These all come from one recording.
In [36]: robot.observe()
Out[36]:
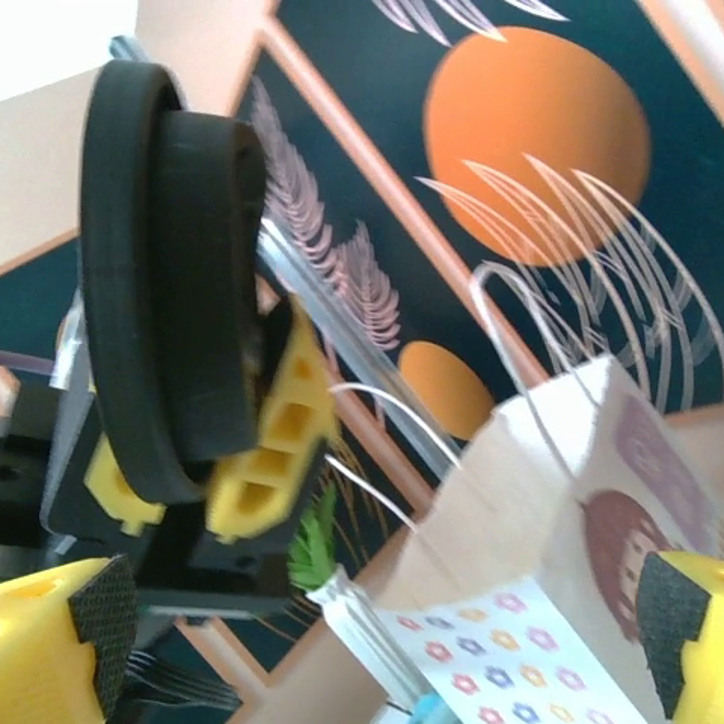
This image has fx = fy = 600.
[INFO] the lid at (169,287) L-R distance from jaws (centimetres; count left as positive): +3.5
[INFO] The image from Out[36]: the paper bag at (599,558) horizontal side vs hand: right
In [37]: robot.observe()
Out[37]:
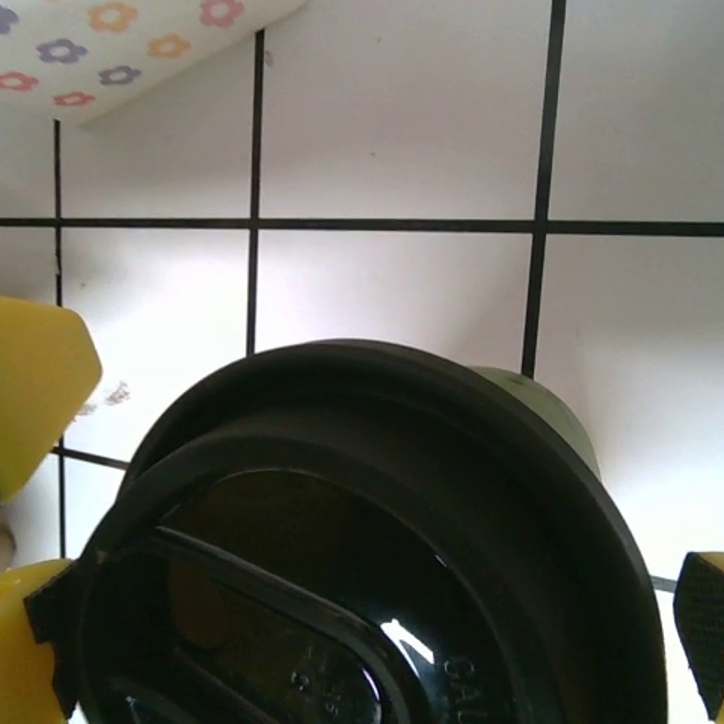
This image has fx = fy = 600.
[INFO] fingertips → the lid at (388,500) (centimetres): 3.0
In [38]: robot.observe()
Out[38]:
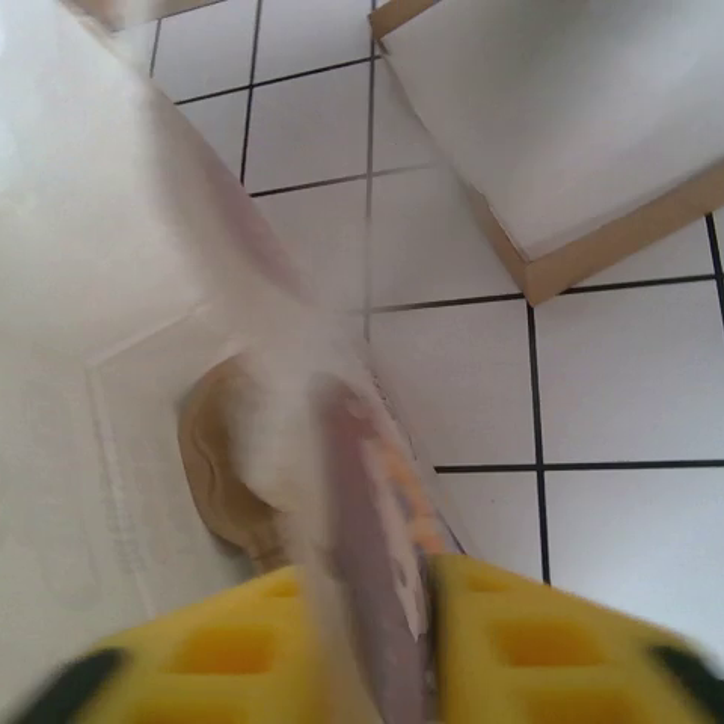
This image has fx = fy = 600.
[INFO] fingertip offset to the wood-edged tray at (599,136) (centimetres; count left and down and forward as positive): [-11.8, -4.2, +27.1]
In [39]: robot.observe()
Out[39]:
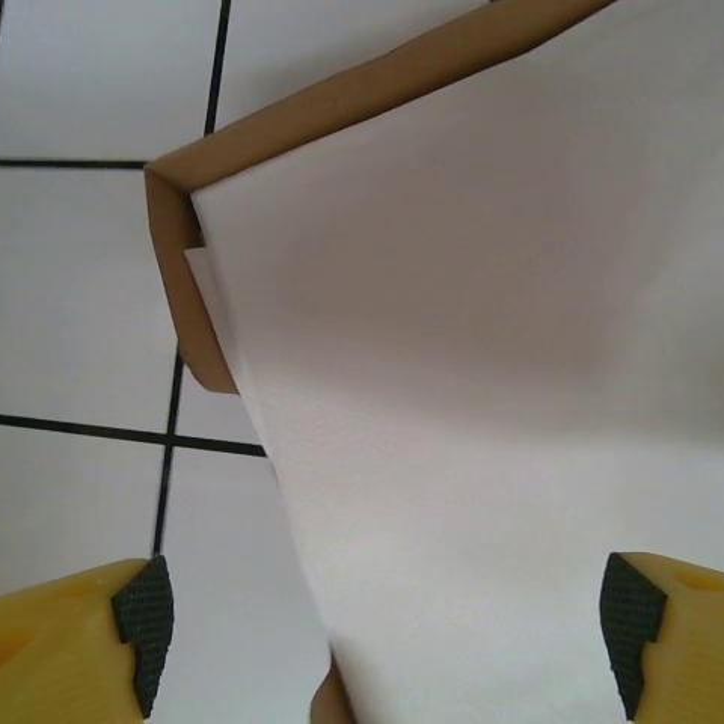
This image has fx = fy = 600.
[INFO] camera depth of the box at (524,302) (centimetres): 14.5
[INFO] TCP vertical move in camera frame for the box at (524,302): up
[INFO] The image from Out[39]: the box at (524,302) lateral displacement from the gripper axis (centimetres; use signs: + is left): -3.5
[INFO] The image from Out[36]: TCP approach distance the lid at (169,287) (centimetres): 2.4
